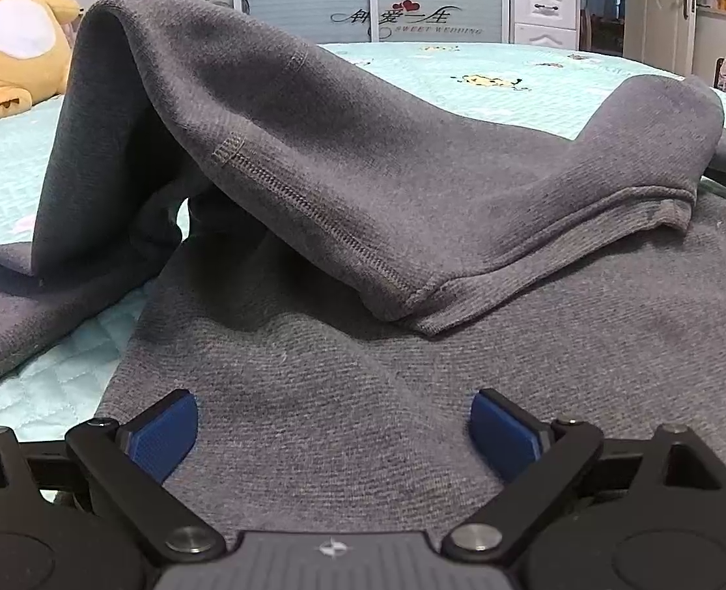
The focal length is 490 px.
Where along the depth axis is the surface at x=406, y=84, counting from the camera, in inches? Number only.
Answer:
26.9
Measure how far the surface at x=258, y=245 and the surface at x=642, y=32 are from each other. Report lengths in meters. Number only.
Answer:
3.338
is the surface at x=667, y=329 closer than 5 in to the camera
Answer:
no
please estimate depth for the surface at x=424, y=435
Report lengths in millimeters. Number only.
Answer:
130
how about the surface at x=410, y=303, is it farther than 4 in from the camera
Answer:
yes
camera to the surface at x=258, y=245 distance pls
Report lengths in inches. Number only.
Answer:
8.0
